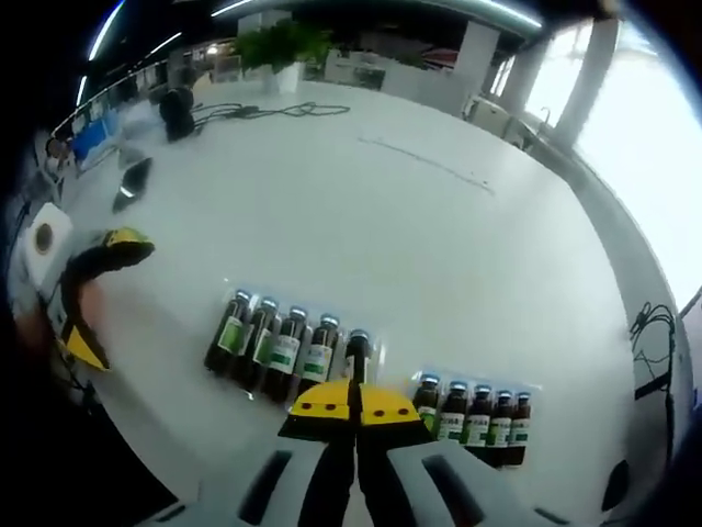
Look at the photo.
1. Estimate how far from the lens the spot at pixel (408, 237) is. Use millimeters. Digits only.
259
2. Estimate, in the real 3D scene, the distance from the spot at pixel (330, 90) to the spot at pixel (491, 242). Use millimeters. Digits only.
899
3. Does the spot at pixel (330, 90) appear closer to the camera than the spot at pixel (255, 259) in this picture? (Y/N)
N
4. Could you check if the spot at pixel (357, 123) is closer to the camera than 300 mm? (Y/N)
N
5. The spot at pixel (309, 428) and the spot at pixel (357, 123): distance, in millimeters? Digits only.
583
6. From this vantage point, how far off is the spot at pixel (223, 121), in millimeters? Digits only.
439
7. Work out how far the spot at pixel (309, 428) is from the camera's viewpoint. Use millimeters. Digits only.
66
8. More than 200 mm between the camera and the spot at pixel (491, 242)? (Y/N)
Y
